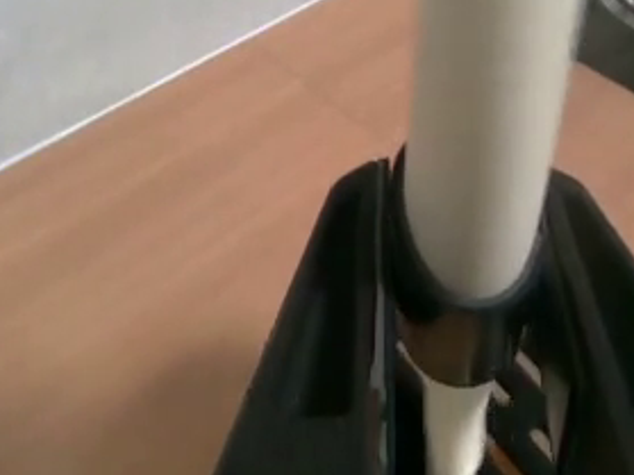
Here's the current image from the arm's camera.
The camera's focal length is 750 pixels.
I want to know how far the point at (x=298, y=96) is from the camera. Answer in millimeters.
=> 666mm.
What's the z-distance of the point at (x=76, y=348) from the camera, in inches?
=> 20.2in.
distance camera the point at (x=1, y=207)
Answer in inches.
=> 24.0in.
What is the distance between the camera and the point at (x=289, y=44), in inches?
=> 28.3in.
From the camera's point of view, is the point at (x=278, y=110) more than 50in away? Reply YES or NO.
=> NO.
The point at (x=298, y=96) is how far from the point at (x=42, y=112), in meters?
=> 0.217m.
